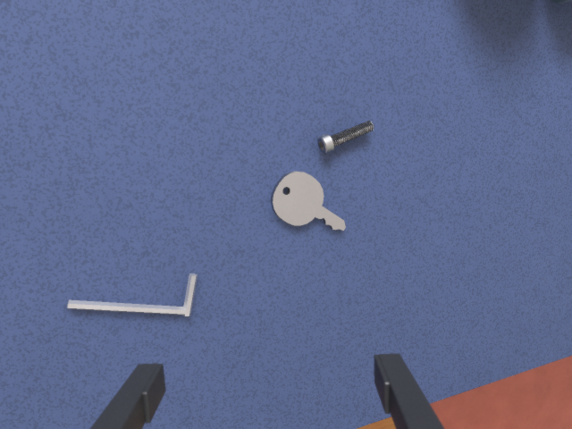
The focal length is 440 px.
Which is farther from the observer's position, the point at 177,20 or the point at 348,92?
the point at 348,92

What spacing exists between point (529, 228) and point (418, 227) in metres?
0.086

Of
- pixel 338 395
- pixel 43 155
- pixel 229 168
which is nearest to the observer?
pixel 43 155

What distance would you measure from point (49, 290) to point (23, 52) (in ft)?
0.327

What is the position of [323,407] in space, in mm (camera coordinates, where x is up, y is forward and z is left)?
(-112, 255, -22)

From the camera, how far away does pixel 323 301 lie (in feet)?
0.795

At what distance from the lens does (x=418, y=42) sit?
0.770ft

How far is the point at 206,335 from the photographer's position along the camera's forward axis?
22.2 cm

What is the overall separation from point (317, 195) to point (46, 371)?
0.151m

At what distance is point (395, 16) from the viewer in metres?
0.228

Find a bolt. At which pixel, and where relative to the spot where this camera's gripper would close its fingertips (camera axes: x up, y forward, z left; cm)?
(343, 137), offset (8.9, 8.3, -3.4)

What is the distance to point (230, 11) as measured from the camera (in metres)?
0.199

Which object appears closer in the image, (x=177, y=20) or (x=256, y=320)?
(x=177, y=20)

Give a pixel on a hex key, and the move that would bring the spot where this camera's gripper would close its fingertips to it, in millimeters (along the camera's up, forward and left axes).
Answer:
(141, 307), offset (7, 67, 62)

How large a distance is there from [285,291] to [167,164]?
90 millimetres

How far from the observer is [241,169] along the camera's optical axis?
21.4 cm

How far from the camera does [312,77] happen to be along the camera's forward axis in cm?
21.8

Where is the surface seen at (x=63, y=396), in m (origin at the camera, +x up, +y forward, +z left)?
(-0.084, 0.204, 0.103)

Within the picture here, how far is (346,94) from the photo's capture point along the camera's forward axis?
0.741 feet
